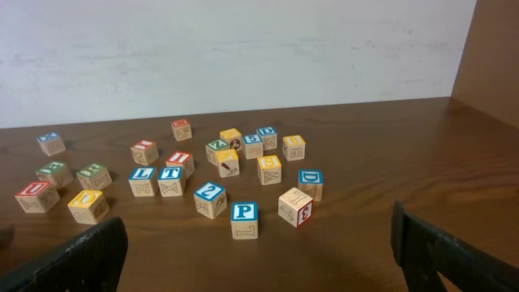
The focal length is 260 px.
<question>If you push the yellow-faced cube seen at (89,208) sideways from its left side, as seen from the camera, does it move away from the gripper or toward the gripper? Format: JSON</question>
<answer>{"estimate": "toward the gripper"}</answer>
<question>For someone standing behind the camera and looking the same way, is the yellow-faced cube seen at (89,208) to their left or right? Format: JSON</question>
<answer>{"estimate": "left"}</answer>
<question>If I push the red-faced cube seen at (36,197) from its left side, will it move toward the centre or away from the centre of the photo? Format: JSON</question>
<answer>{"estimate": "toward the centre"}</answer>
